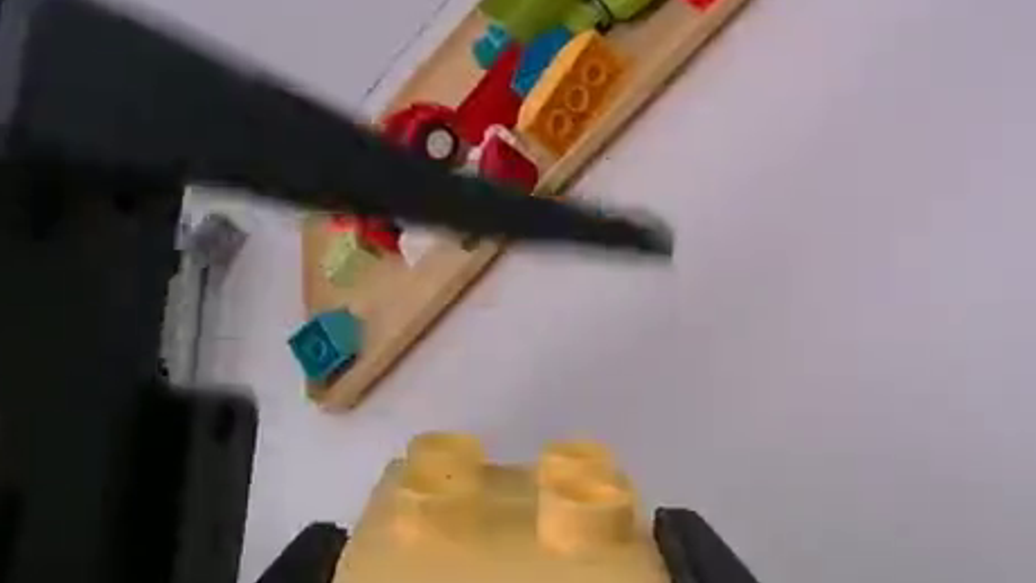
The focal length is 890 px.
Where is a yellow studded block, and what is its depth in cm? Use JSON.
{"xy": [575, 86], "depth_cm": 45.2}
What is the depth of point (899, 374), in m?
0.256
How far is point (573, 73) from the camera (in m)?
0.453
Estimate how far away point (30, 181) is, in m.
0.109
